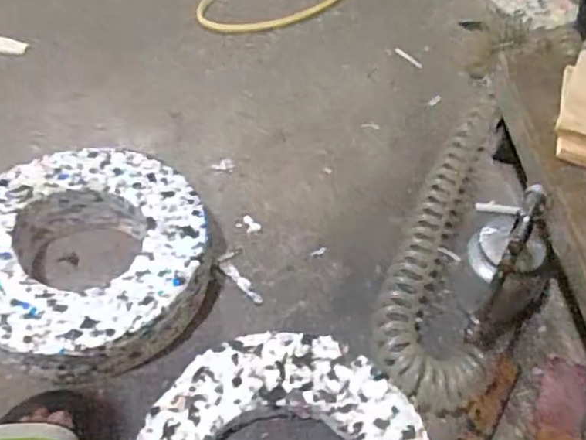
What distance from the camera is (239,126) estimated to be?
1.076 meters

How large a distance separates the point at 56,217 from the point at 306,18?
2.294 ft

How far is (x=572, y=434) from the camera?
70.5 cm

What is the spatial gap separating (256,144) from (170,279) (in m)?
0.358

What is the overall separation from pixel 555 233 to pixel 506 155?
0.872 feet

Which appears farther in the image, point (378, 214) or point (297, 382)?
point (378, 214)

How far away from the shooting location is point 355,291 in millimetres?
845

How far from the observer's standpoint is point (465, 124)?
1024 millimetres

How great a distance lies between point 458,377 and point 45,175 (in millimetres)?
598

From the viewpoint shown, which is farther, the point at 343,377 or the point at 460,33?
the point at 460,33

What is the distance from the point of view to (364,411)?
690mm

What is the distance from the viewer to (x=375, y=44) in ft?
4.100

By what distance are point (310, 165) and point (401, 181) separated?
0.505 feet

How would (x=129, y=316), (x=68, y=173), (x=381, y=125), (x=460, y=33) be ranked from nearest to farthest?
1. (x=129, y=316)
2. (x=68, y=173)
3. (x=381, y=125)
4. (x=460, y=33)

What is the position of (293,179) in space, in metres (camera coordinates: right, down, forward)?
(0.000, -0.067, 0.991)

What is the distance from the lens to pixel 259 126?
108.3 centimetres

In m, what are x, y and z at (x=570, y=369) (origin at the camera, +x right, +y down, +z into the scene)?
(0.357, 0.192, 0.759)

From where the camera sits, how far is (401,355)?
0.741 m

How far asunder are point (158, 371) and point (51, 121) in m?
0.493

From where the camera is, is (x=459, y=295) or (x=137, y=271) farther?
(x=459, y=295)

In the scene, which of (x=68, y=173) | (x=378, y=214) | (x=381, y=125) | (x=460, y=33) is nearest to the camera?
(x=68, y=173)

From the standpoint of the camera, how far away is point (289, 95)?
1.159 metres

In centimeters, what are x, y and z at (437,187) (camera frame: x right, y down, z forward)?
(22.7, -5.1, 94.0)
